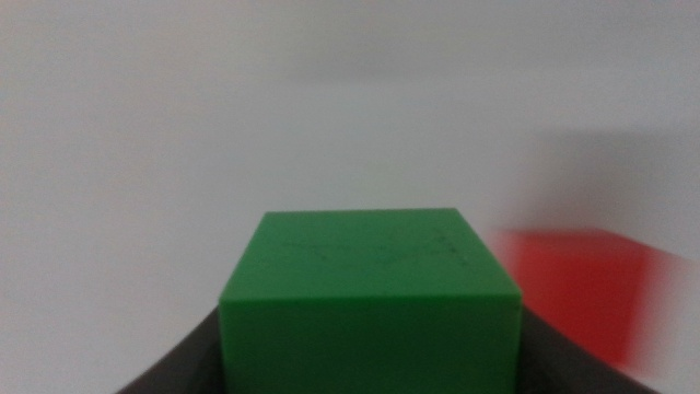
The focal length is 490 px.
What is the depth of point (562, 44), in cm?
22.9
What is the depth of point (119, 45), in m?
0.226
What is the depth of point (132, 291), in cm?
24.2
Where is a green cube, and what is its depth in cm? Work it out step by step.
Position in the image: (370, 304)
Opposite edges: (219, 301), (521, 301)
Size in pixels = 521 − 219 = 302 px
True size ≈ 5.5 cm
Depth = focal length × true size / size in pixels = 490 × 5.5 / 302 = 8.9 cm
